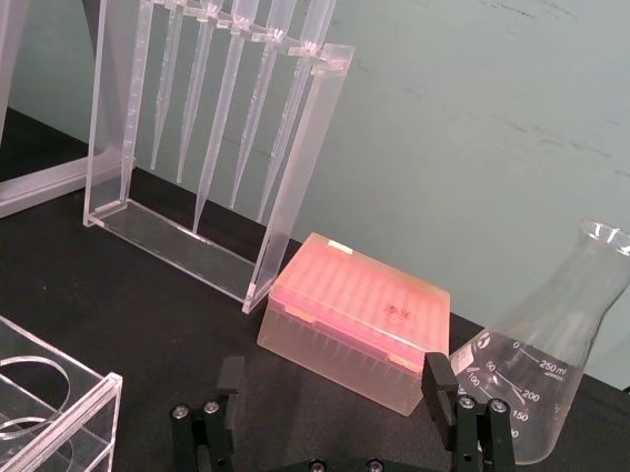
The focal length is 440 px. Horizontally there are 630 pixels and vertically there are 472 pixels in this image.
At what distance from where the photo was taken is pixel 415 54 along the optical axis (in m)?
0.611

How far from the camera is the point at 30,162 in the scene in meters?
0.413

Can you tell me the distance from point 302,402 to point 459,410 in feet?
0.492

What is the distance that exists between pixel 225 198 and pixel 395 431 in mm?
591

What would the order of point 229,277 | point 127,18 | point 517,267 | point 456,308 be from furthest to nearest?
point 456,308 → point 517,267 → point 229,277 → point 127,18

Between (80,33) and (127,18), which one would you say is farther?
(80,33)

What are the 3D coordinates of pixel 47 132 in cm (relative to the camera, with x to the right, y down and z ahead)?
(-29.6, -11.4, 47.0)

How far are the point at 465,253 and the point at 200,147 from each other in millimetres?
488

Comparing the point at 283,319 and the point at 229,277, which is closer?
the point at 283,319

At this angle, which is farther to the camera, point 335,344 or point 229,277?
point 229,277

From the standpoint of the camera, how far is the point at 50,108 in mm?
834

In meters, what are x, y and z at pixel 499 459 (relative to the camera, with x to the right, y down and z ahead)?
(0.052, 0.063, 0.124)

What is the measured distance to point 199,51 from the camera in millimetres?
277

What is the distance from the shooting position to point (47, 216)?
1.123 feet

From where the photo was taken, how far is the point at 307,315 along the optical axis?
277 mm

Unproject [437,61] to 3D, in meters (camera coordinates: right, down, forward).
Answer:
(0.169, -0.242, 0.608)

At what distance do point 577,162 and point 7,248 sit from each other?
2.227ft

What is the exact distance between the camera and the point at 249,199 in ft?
2.559

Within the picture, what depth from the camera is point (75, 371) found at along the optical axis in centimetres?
15.1

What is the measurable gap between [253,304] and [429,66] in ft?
1.495

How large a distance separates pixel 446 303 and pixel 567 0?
45.8cm

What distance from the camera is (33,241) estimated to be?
1.027 feet

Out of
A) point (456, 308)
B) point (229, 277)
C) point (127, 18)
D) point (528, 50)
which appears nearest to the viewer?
point (127, 18)
